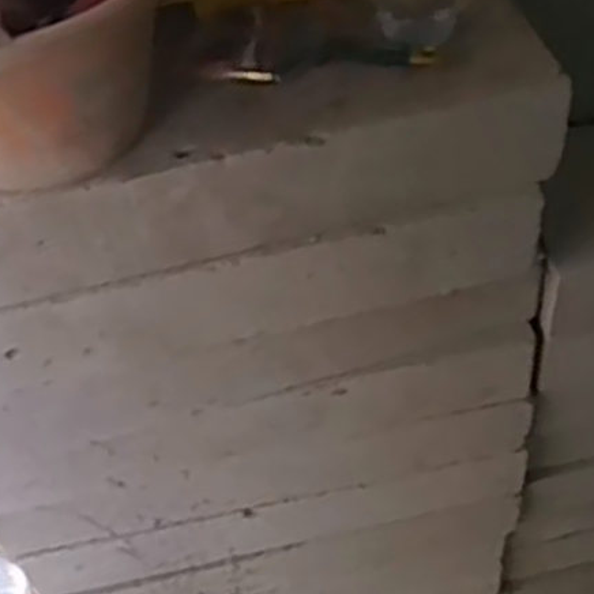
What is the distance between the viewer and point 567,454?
1.191 metres

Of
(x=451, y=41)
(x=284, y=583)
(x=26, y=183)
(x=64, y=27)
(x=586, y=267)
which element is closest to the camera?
(x=64, y=27)

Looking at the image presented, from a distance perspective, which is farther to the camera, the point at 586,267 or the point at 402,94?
the point at 586,267

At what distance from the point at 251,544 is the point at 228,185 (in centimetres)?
56.0

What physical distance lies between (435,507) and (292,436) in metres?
0.254

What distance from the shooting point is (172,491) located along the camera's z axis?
106.2 centimetres

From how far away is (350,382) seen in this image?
101.7cm

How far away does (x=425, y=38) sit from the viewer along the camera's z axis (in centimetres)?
83.1

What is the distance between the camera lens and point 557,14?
92.1 cm

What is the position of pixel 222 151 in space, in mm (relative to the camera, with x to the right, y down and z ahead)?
(-54, -107, 767)

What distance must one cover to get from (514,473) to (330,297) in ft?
1.437

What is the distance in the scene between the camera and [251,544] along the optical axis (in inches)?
46.72

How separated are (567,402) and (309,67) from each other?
53.0 cm

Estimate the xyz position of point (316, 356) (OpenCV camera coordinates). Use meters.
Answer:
(0.020, 0.059, 0.987)

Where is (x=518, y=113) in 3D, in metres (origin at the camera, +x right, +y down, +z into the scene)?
(0.175, -0.144, 0.791)

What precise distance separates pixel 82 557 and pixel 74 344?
0.404 m

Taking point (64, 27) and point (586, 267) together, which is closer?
point (64, 27)

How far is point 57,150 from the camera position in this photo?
27.68 inches

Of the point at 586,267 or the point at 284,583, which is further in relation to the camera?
the point at 284,583

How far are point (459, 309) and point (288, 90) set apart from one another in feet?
1.023

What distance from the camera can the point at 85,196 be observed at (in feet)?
2.456

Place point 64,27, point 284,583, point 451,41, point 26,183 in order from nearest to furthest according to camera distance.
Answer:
point 64,27
point 26,183
point 451,41
point 284,583

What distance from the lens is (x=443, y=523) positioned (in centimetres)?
123.4
